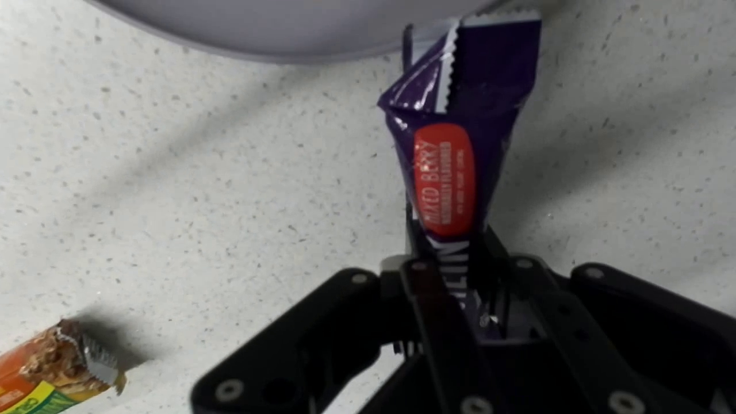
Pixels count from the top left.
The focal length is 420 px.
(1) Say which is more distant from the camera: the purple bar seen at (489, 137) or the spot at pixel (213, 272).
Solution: The spot at pixel (213, 272)
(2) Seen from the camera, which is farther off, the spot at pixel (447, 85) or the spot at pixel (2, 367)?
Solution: The spot at pixel (2, 367)
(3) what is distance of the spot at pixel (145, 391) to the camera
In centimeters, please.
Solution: Roughly 26.6 cm
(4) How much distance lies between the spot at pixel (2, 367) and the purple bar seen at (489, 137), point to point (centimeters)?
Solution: Roughly 27.3 cm
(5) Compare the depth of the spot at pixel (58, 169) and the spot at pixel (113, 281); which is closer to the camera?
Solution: The spot at pixel (58, 169)
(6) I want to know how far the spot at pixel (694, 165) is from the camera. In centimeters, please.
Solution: Roughly 21.4 cm
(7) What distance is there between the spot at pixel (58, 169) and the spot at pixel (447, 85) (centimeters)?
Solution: Roughly 18.2 cm
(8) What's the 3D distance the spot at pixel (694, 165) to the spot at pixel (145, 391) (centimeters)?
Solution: Roughly 34.2 cm
